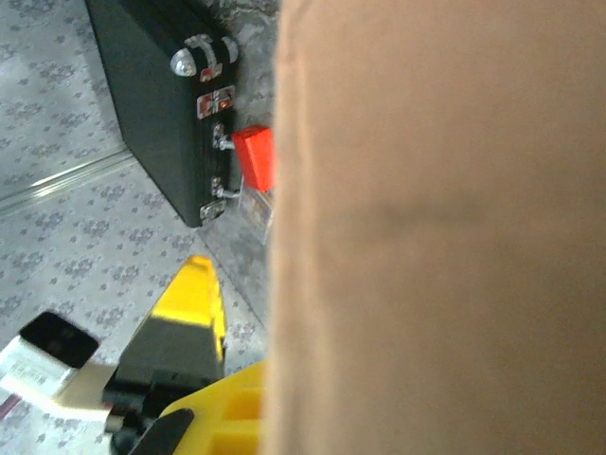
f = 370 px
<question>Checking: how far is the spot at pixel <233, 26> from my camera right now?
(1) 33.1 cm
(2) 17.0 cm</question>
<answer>1</answer>
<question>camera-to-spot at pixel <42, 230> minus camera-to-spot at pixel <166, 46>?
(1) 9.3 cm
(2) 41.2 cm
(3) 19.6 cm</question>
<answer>2</answer>
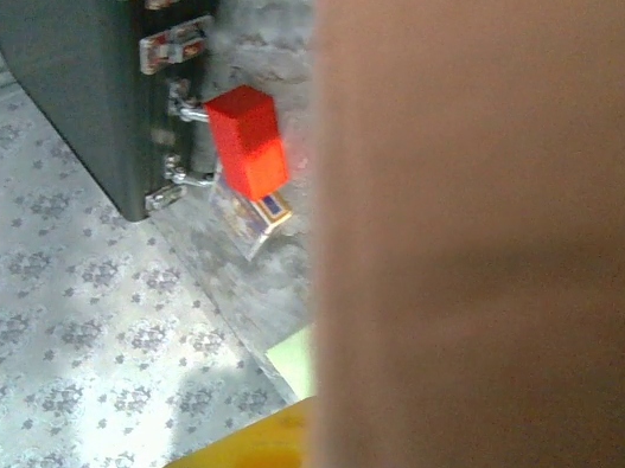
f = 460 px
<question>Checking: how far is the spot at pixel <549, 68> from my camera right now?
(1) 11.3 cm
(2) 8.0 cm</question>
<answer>1</answer>
